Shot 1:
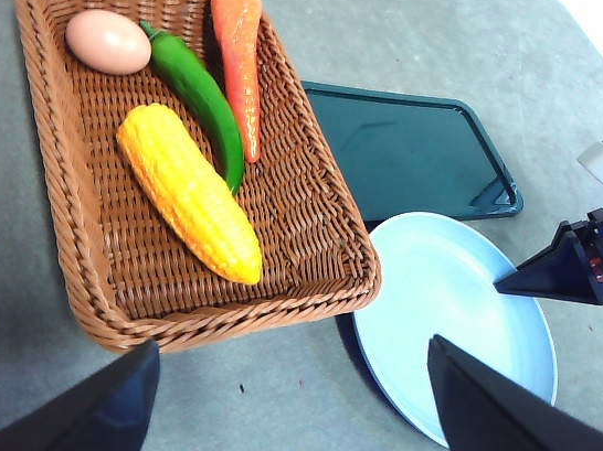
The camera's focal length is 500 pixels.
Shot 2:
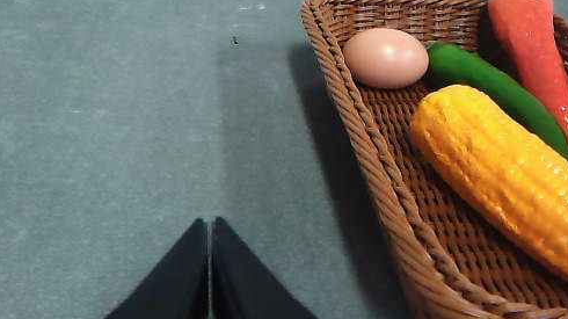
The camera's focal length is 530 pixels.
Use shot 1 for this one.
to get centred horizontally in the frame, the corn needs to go right.
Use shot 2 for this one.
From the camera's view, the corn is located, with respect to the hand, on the right.
